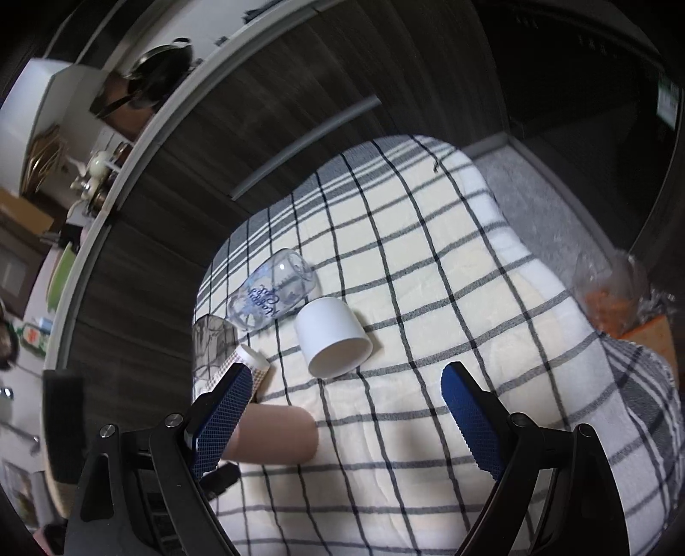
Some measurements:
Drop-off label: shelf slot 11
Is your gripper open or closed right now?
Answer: Open
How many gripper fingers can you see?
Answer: There are two gripper fingers.
please estimate depth for the point at [393, 335]
Answer: 27.0 centimeters.
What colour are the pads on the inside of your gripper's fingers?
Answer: Blue
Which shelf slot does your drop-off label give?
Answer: Slot 11
